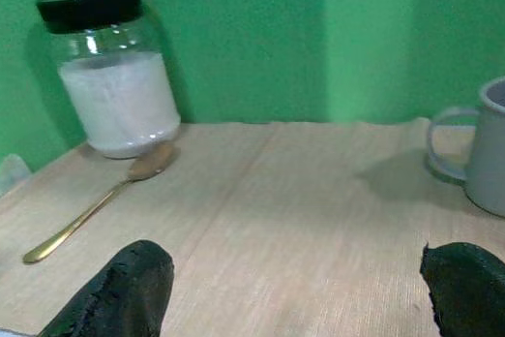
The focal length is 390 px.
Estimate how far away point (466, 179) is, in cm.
30.6
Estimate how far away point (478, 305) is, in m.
0.076
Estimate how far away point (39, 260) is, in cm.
32.4
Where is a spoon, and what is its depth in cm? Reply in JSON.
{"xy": [152, 162], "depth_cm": 41.5}
